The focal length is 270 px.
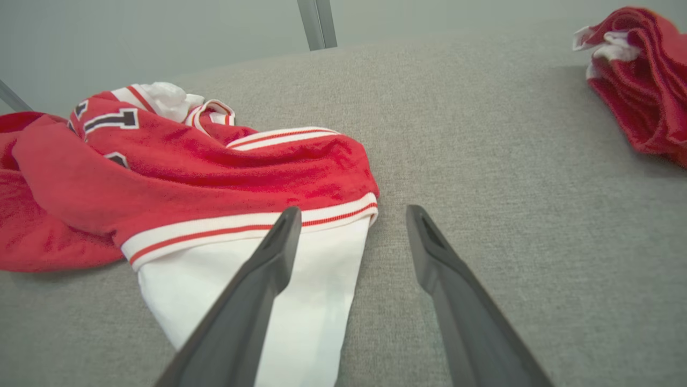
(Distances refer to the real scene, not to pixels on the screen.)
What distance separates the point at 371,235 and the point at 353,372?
70 mm

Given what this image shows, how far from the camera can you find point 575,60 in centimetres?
24.8

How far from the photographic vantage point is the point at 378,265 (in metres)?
0.150

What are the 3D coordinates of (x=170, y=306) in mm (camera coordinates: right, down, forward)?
(-87, 58, 133)

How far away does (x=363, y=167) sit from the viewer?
167 millimetres

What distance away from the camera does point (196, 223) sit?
5.99 inches

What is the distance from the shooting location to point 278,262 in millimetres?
85

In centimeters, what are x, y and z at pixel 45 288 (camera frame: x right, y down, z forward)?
(-21.2, 6.9, 18.0)

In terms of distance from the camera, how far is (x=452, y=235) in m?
0.153

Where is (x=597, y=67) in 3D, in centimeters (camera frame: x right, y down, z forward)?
(20.0, -9.8, 19.8)

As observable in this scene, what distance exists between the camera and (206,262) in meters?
0.144

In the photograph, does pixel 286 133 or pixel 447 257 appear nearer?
pixel 447 257

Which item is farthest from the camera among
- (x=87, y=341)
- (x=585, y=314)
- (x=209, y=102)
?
(x=209, y=102)

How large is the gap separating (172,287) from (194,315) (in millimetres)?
20

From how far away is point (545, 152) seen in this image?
0.583 feet

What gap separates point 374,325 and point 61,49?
41.63 inches

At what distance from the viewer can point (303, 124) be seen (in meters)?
0.238

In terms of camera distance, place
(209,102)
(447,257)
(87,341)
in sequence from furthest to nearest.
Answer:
1. (209,102)
2. (87,341)
3. (447,257)

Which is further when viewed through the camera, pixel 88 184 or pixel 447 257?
pixel 88 184

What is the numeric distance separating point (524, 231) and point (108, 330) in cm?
25.2

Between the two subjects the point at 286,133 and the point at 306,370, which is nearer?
the point at 306,370

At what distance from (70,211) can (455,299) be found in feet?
0.713

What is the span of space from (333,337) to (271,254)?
7.0 cm
